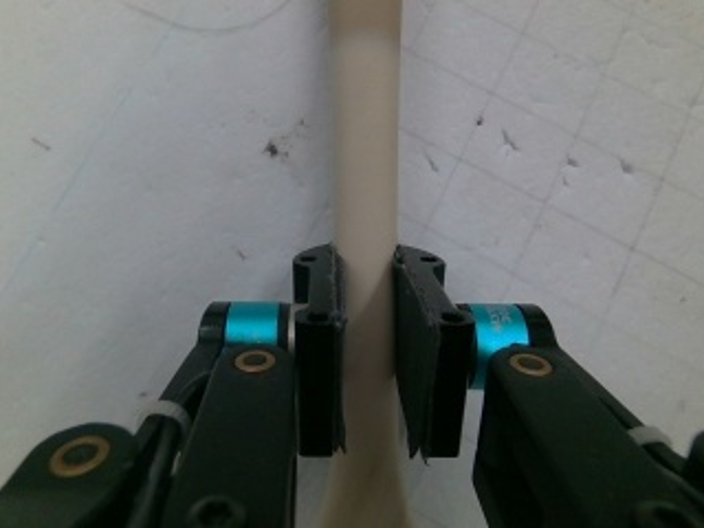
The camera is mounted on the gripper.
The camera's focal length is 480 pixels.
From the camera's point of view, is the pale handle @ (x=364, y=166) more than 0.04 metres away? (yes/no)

Yes.

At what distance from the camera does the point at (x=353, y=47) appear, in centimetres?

Maybe 9 centimetres.

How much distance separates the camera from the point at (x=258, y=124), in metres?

The camera is 0.12 metres from the point at (x=258, y=124).

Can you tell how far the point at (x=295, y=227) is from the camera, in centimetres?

The camera is 11 centimetres from the point at (x=295, y=227).

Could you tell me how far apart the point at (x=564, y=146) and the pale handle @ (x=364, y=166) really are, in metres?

Approximately 0.06 metres.

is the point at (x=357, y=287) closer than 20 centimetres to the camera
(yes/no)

Yes.

